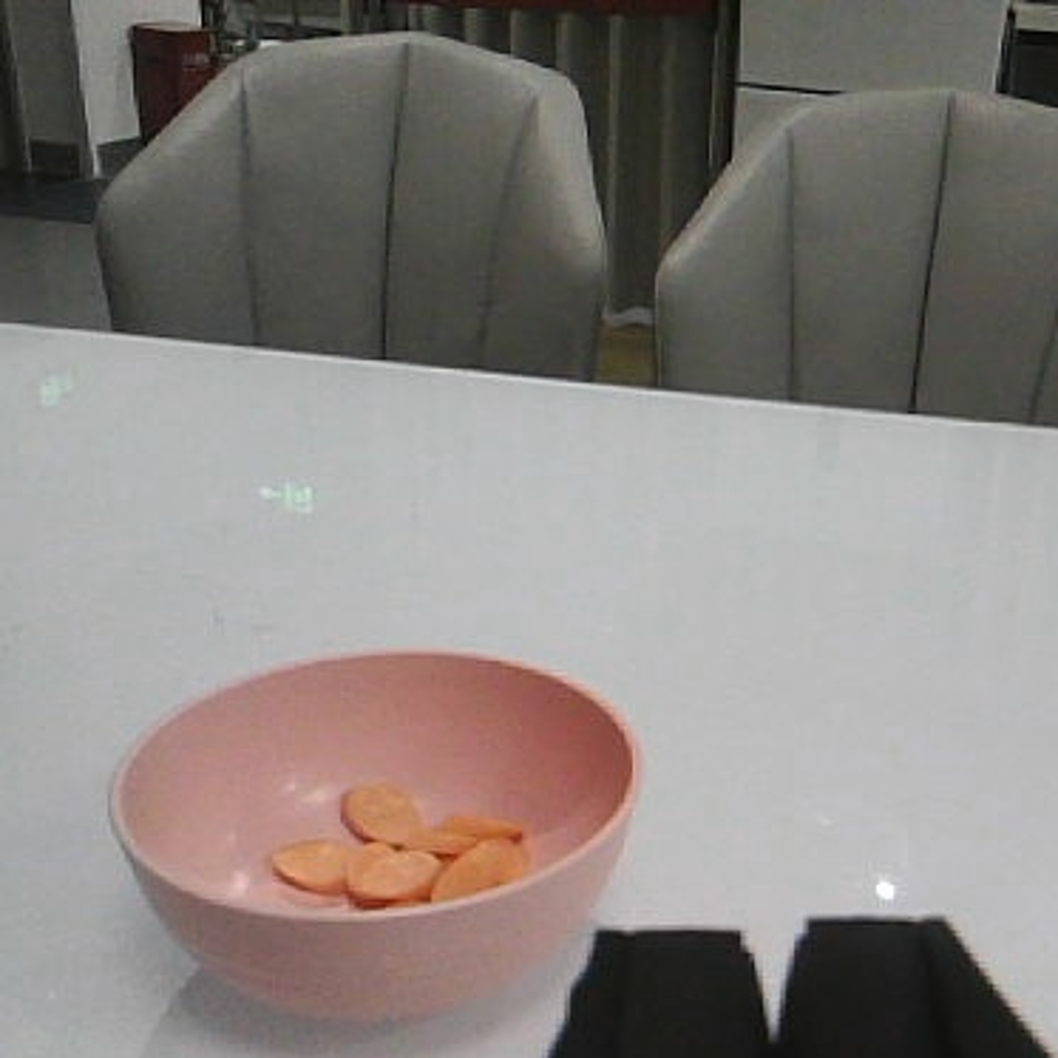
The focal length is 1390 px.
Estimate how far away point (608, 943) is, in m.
0.116
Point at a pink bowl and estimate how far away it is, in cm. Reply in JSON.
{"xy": [242, 778], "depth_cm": 39.2}
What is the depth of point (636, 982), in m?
0.108
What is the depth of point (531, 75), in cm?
136.7
